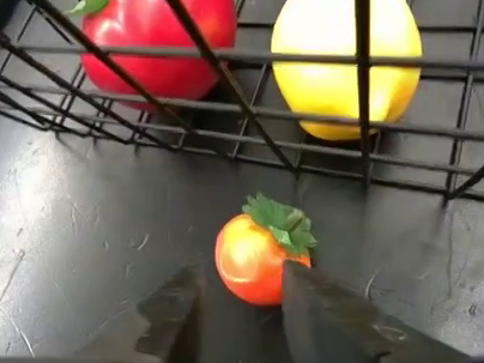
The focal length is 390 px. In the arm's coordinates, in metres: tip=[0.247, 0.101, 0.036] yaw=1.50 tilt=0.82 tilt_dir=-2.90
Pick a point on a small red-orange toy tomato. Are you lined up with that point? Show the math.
Small red-orange toy tomato: pixel (258, 255)
Spot straight below the gripper: (254, 286)
Offset right in the image ≈ 0.002 m
Offset up in the image ≈ 0.009 m
Image right, in the arm's axes = (cos(yaw), sin(yaw)) = (cos(1.50), sin(1.50)) = (0.071, 0.997)
Image up, in the arm's axes = (-sin(yaw), cos(yaw)) = (-0.997, 0.071)
Move = offset right * image right + offset up * image up = 0.002 * (0.071, 0.997) + 0.009 * (-0.997, 0.071) = (-0.009, 0.003) m
Target = tip + move = (0.247, 0.101) + (-0.009, 0.003) = (0.238, 0.104) m
Distance to move = sqrt((-0.009)^2 + 0.003^2) = 0.009 m
Lined up (within 0.02 m)? 0.009 < 0.02, so yes
